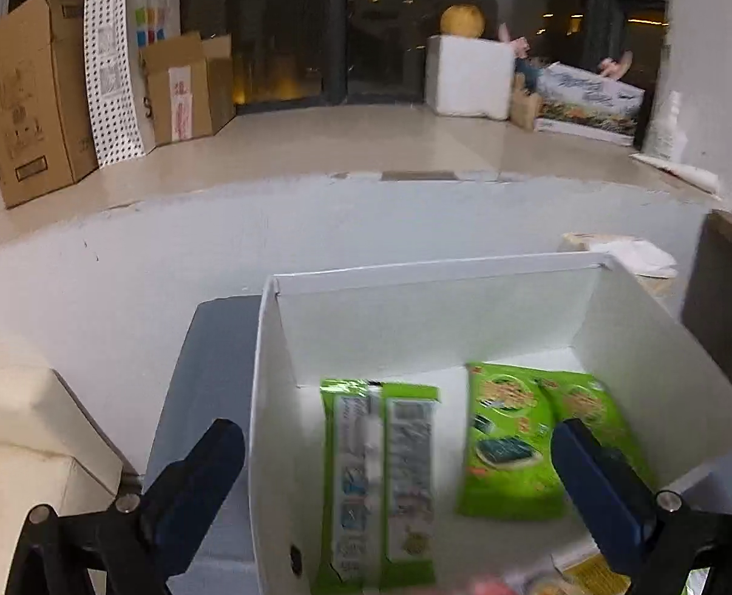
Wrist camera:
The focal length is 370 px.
depth to the white open box seen at (438,277) (inches): 10.9
camera-to-point (222,311) distance (inches): 16.5
deeper of point (533,272) and point (646,504): point (533,272)
point (368,306) depth (inches): 11.1
point (647,414) distance from lens (inches): 9.0
